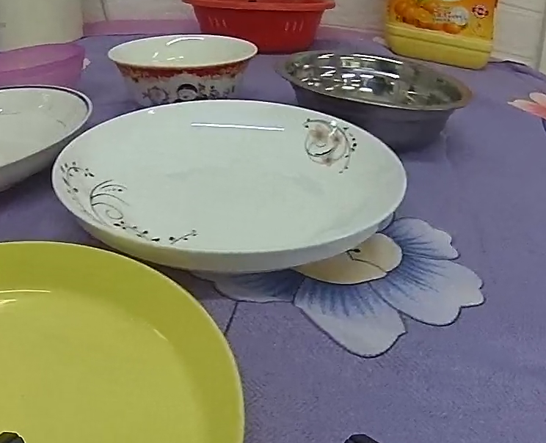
Prompt: Determine whether the red basket seen at [258, 19] is located at a distance greater than 1000 millimetres from the camera.
Response: Nope

Prompt: Say the depth of point [417, 21].
Response: 655 millimetres

Prompt: What distance is the yellow plate seen at [12, 399] from the camera at?
Response: 170 millimetres

Prompt: How far away from the viewer does point [150, 119] sit?
Response: 333 millimetres

Prompt: What's the distance between the red basket seen at [258, 19] and point [461, 177]?
Response: 337 millimetres

Prompt: Estimate the camera's range to point [417, 251].
Response: 273 millimetres

Prompt: What's the camera depth reading for point [255, 348]?
Response: 205 millimetres

Prompt: Give me the depth of point [337, 58].
Response: 437 millimetres

